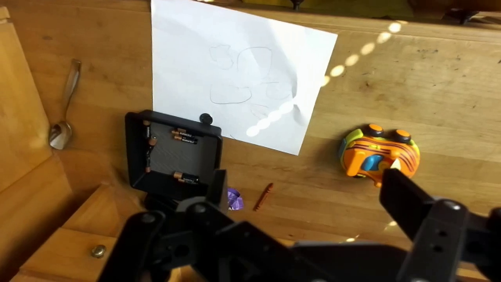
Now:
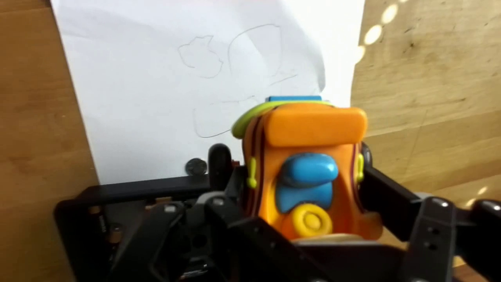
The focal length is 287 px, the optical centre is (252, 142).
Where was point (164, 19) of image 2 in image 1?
[205, 30]
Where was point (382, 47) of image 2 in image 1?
[343, 80]
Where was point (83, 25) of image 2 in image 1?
[163, 24]
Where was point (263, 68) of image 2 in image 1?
[257, 72]
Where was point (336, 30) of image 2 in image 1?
[310, 61]
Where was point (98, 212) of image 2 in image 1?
[147, 124]
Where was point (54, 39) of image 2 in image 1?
[148, 28]
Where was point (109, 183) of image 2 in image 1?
[157, 111]
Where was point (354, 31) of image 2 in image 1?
[323, 65]
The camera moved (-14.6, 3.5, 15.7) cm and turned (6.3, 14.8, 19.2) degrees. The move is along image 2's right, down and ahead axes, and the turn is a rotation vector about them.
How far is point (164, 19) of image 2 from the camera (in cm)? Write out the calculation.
In image 1: (205, 30)
Lens distortion: small
Corrected for the turn = (205, 30) rotated by (-6.3, -14.8, -19.2) degrees = (96, 91)
Parallax in y = 91 − 19 = 72 px
Pixels from centre = 91 − 142 = -51 px
Depth = (focal length × move down − pixels from centre × move ahead) ÷ parallax = (287 × 3.5 − (-51) × 15.7) ÷ 72 = (1004.5 − (-800.7)) ÷ 72 = 1805.2 ÷ 72 = 25.1 cm
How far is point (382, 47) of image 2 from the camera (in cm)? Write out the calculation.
In image 1: (343, 80)
Lens distortion: small
Corrected for the turn = (343, 80) rotated by (-6.3, -14.8, -19.2) degrees = (248, 101)
Parallax in x = 248 − 382 = -134 px
Pixels from centre = 248 − 252 = -4 px
Depth = (focal length × move right − pixels from centre × move ahead) ÷ parallax = (287 × (-14.6) − (-4) × 15.7) ÷ (-134) = (-4190.2 − (-62.8)) ÷ (-134) = -4127.4 ÷ (-134) = 30.8 cm
